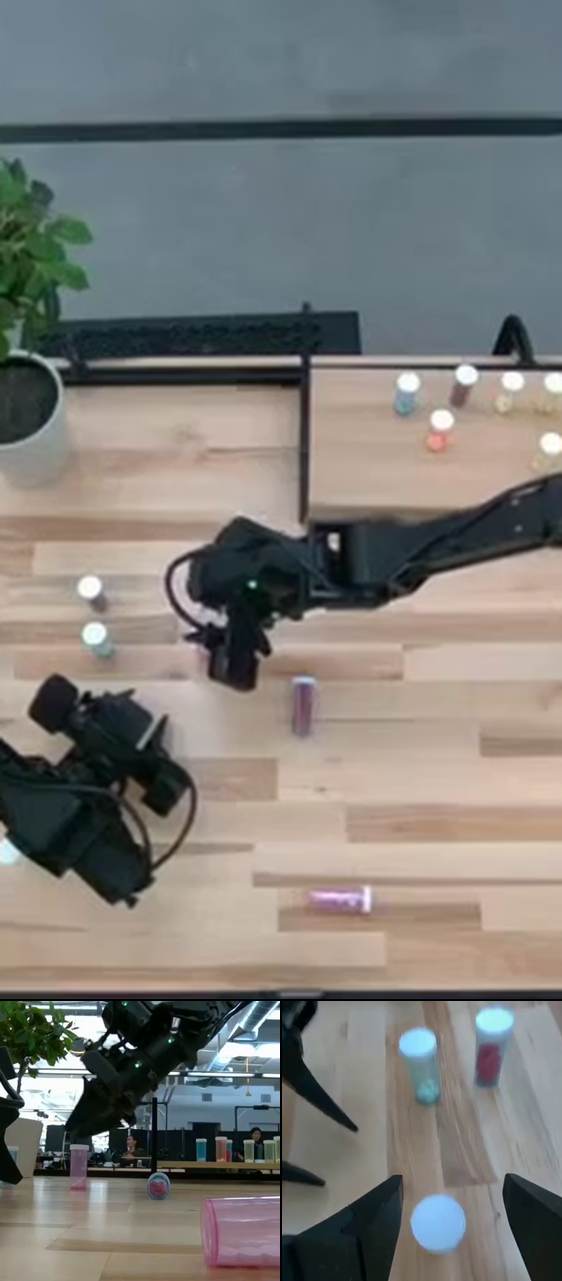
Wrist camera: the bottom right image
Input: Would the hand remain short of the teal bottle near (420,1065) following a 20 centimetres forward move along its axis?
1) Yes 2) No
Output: 2) No
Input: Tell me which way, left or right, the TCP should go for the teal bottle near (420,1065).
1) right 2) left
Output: 2) left
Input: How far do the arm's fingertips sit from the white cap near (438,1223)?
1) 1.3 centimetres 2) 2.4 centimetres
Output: 2) 2.4 centimetres
